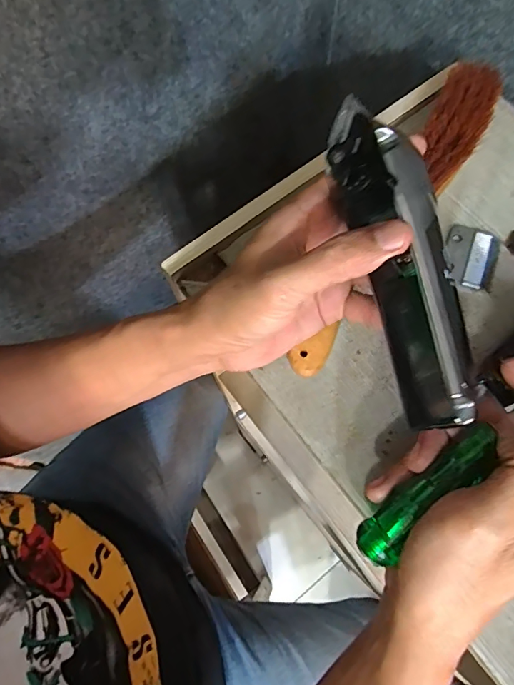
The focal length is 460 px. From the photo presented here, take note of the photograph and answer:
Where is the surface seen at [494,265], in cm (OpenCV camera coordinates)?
(17.0, -5.5, 32.8)

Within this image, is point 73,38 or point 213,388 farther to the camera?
point 213,388

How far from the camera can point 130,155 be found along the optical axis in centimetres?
53.8

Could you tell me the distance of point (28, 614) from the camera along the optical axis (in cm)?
27.0

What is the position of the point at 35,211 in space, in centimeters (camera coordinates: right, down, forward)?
(-24.8, -14.7, 51.2)

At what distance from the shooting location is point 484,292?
0.32 metres

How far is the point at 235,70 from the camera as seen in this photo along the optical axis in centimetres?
55.5

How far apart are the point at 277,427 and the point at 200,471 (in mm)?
166

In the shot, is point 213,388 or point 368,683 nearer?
point 368,683

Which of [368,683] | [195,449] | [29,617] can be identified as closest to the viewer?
[368,683]

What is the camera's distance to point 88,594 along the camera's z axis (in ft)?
1.12

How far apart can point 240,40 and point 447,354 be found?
48.3 cm

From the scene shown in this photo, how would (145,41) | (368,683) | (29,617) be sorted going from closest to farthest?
(368,683) < (29,617) < (145,41)

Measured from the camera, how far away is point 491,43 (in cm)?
38.7

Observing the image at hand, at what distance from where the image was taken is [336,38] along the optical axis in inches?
20.80

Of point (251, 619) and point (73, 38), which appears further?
point (251, 619)

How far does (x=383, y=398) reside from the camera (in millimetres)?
302

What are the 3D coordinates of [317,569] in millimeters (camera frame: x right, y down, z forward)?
(142, 534, 1078)

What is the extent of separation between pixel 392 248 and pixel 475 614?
0.17m

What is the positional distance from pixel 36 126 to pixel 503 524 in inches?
19.20

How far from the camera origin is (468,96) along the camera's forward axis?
33.1 centimetres

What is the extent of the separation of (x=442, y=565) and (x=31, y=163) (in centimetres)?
49.3

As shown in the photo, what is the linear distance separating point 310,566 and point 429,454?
97.5 cm
